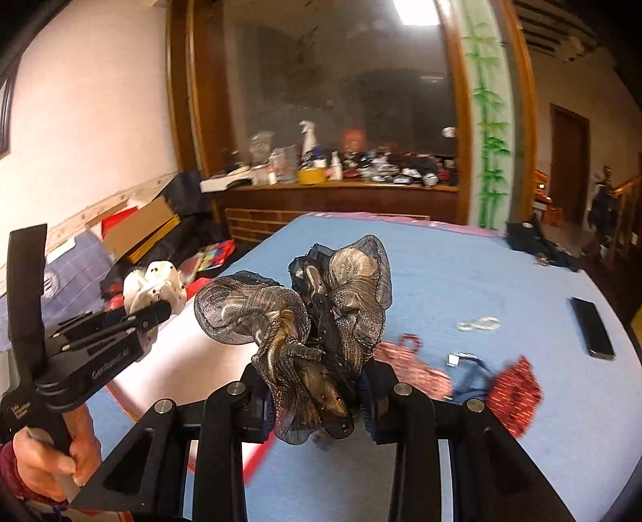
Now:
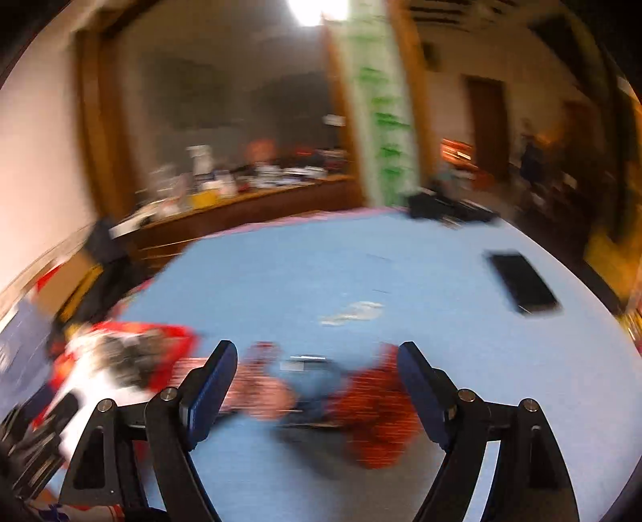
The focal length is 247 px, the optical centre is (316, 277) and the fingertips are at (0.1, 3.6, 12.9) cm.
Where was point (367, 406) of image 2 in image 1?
[510, 400]
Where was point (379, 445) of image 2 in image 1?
[514, 429]
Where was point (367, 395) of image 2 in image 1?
[510, 391]
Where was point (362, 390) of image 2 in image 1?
[508, 387]
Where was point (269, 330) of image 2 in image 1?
[406, 323]
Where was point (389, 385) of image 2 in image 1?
[525, 386]
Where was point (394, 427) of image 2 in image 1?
[524, 417]
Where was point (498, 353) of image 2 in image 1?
[574, 382]
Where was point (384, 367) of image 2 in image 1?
[520, 372]
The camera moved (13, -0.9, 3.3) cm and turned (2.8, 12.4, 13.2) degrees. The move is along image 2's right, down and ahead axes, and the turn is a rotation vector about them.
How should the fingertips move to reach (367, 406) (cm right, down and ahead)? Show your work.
Match in image 1: (510, 400)
Lens distortion: too large to triangulate
Depth by eye: about 16.0 cm
Right of the camera: about 3.7 cm
Down from the camera: about 9.4 cm
From the fingertips = (right, down, depth) - fingertips = (3.7, 9.4, 16.0) - (0.1, 3.6, 12.9) = (3.6, 5.8, 3.1) cm
Between the fingers? no
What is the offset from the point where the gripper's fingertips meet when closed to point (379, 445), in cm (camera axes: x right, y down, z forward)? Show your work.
Match in image 1: (514, 429)
Lens distortion: too large to triangulate
Depth by eye: about 14.0 cm
Right of the camera: about 4.4 cm
Down from the camera: about 11.8 cm
From the fingertips = (right, down, depth) - fingertips = (4.4, 11.8, 14.0) - (0.1, 3.6, 12.9) = (4.3, 8.2, 1.1) cm
Between the fingers? no
